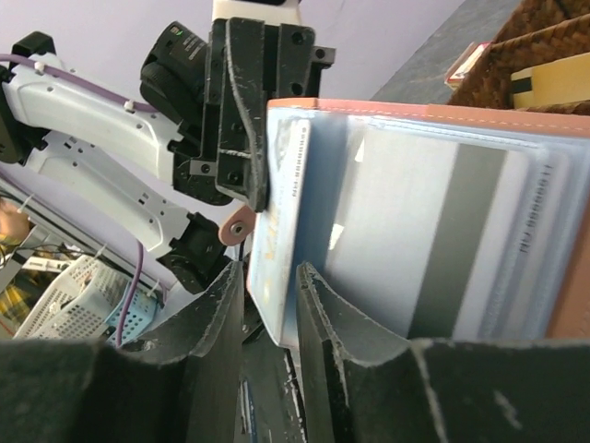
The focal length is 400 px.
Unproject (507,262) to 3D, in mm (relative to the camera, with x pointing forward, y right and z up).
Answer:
(110, 57, -11)

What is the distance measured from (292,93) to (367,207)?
11.8 cm

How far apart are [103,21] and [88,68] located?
87 millimetres

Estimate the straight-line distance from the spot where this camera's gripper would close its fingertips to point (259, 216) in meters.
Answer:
0.04

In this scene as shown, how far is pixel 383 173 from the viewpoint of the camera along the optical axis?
125 millimetres

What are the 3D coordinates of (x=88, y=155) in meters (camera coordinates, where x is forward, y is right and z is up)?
(0.454, -0.242, 0.077)

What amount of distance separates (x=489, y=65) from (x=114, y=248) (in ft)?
2.54

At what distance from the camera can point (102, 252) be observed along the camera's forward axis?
2.724 ft

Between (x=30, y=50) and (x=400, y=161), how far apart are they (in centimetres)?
42.0

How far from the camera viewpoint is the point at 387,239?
0.413 ft

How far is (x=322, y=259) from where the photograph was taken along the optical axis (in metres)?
0.14

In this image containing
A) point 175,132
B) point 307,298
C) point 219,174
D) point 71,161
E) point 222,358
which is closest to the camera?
point 222,358

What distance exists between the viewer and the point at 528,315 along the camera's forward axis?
11.3 cm

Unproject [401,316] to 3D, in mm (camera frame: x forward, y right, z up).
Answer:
(124, 32, -29)

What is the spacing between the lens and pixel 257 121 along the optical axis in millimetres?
201

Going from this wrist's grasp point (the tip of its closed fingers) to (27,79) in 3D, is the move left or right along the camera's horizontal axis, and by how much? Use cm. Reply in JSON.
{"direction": "left", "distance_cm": 24.3}

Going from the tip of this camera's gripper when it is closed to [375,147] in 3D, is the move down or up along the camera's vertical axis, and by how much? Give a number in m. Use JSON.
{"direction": "up", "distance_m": 0.041}

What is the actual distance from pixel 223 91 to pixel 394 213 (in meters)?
0.15

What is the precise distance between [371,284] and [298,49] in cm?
15.7

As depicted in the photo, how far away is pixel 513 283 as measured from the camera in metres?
0.11

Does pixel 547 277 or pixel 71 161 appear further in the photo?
pixel 71 161

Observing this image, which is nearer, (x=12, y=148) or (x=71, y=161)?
(x=12, y=148)

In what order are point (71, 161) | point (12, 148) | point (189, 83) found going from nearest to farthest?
point (189, 83)
point (12, 148)
point (71, 161)

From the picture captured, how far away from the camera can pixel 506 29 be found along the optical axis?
1.270 ft

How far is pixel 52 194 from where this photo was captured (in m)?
0.78

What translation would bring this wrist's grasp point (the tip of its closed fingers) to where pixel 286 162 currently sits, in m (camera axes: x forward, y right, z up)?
(0.007, 0.006, 0.040)

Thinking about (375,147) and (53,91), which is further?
(53,91)
